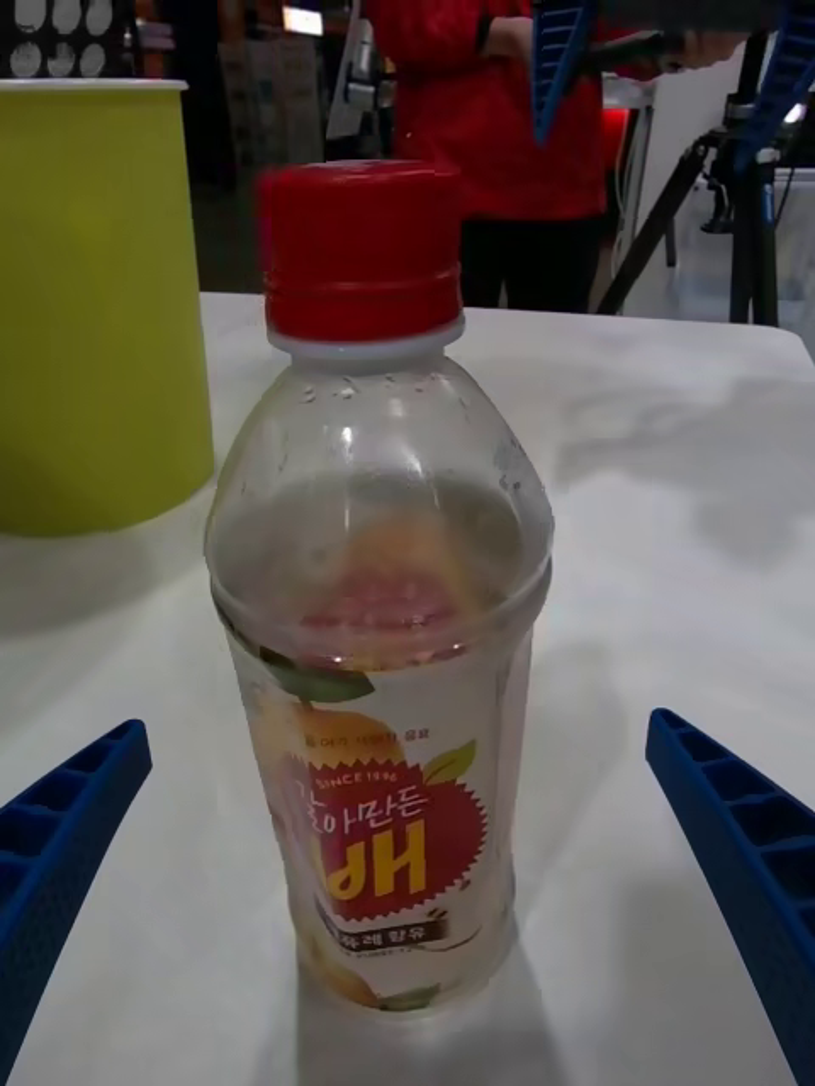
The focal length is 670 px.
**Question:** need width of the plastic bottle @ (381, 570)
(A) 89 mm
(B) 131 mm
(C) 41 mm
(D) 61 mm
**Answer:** (D)

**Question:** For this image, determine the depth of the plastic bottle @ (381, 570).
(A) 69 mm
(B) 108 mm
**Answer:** (B)

